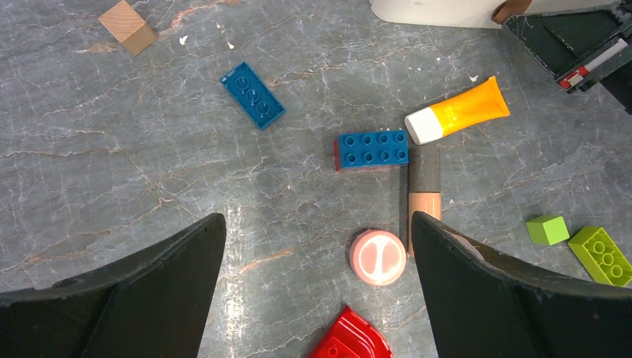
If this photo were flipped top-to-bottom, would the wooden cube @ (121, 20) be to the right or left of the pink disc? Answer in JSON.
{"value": "left"}
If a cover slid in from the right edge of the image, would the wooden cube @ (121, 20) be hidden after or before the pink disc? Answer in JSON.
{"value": "after"}
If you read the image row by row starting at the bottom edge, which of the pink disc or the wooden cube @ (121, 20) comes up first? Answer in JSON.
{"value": "the pink disc"}
